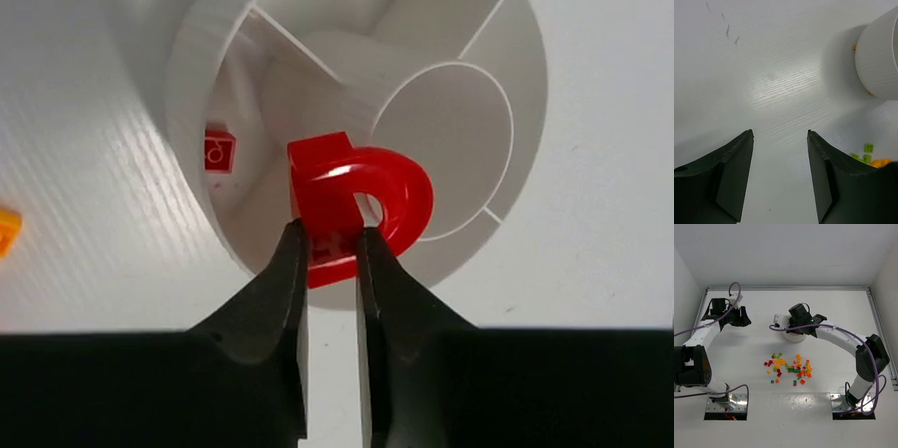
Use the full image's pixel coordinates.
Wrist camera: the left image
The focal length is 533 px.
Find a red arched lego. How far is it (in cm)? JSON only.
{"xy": [325, 172], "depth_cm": 13.7}
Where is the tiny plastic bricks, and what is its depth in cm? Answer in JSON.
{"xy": [218, 151], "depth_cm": 23.6}
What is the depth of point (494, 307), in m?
0.404
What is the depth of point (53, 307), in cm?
24.8
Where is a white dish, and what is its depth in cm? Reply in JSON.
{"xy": [186, 63], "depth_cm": 18.1}
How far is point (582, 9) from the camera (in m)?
0.350
